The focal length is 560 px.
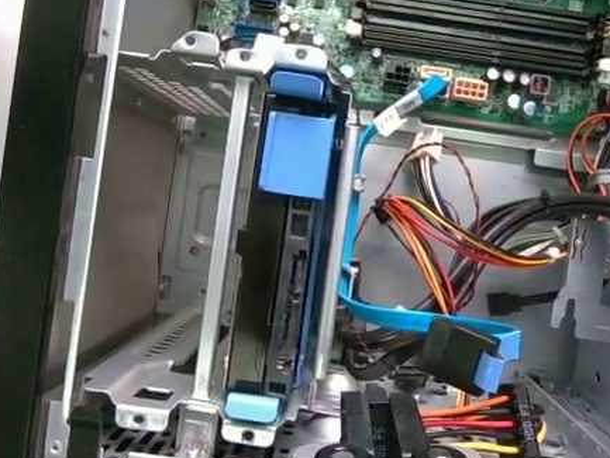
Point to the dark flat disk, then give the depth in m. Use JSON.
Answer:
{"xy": [276, 281], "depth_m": 0.186}

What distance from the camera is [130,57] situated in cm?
18.2

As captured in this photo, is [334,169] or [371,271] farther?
[371,271]

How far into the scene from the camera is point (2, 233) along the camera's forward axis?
17.0cm

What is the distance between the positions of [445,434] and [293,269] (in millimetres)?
69

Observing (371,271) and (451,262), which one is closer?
(451,262)

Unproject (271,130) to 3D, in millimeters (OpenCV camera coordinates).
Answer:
(-11, -31, 177)

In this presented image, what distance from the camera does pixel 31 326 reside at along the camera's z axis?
0.171m

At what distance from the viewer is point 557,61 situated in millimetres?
299

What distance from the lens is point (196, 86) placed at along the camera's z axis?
22.9 cm

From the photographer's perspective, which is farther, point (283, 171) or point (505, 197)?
point (505, 197)

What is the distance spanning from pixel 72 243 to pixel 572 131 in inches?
10.51

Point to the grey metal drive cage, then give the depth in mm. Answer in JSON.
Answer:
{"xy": [147, 379], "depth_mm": 210}

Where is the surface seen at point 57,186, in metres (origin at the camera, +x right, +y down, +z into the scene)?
(-0.073, -0.013, 0.169)

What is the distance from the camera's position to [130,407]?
7.33 inches

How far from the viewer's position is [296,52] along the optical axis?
17.6cm

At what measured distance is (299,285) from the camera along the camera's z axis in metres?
0.187

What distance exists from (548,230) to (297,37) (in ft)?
0.589

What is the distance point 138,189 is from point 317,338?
135mm
